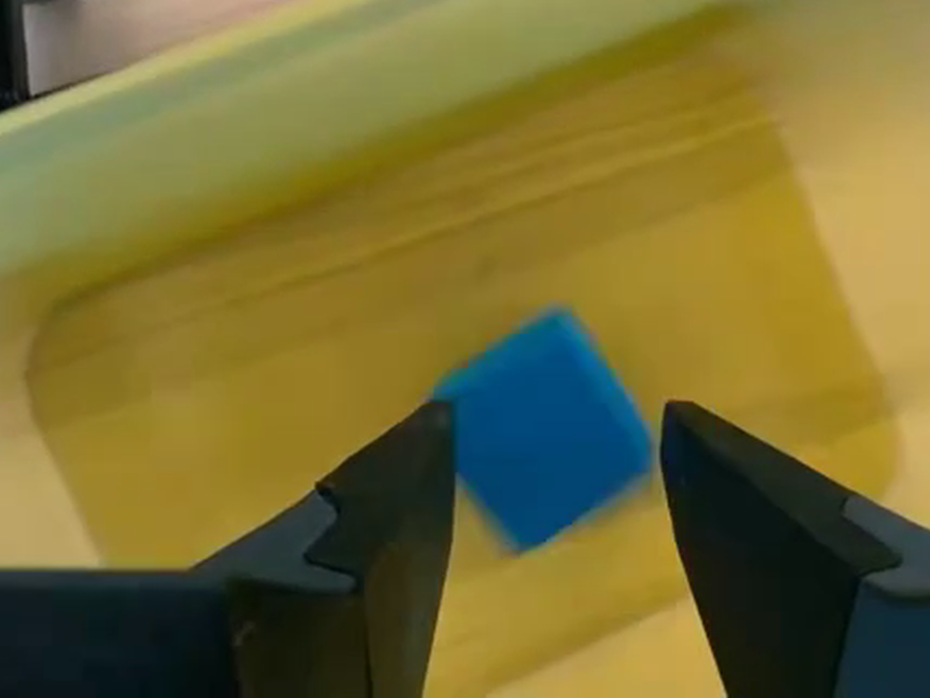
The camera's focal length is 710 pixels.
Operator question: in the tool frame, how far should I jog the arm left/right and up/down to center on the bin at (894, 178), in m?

right by 0.075 m; up by 0.031 m

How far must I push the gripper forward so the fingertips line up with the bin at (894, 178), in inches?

about 2.3 in

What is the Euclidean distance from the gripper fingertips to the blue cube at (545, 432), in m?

about 0.005 m

